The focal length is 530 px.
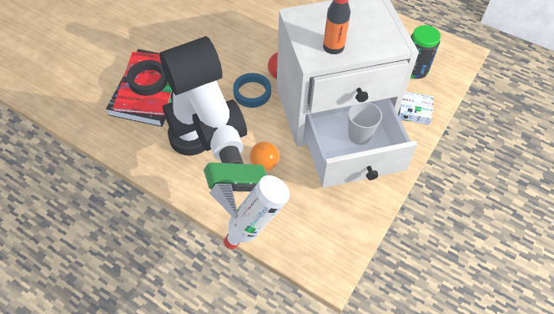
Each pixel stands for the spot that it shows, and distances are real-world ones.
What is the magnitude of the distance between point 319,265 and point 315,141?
0.278 m

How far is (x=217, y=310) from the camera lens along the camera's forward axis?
1709 mm

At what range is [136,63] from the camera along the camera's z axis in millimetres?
1392

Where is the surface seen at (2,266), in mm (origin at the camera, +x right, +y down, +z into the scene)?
(-932, 373, 1767)

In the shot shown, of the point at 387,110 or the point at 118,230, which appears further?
the point at 118,230

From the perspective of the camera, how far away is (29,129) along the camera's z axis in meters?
2.080

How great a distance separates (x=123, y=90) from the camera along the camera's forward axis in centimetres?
137.2

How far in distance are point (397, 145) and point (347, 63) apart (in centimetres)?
21.7

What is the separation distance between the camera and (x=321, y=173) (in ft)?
4.039

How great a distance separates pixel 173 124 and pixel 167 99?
17.3 centimetres

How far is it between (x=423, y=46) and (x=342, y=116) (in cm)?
26.7

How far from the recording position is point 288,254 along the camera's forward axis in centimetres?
117.3

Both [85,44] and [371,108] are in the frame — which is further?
[85,44]

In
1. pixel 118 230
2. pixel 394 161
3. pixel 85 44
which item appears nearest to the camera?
pixel 394 161

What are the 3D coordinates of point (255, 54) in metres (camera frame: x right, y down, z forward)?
(-0.060, -0.289, 1.498)

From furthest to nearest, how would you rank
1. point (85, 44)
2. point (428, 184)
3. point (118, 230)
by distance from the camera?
point (428, 184) → point (118, 230) → point (85, 44)

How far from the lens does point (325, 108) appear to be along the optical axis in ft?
3.958

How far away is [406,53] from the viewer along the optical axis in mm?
1139

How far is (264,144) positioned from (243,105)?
18.9cm

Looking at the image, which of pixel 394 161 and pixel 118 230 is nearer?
pixel 394 161

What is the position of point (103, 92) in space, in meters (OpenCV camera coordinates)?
(-0.467, -0.174, 1.413)

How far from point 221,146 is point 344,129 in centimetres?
39.2

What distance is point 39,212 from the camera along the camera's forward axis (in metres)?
1.882
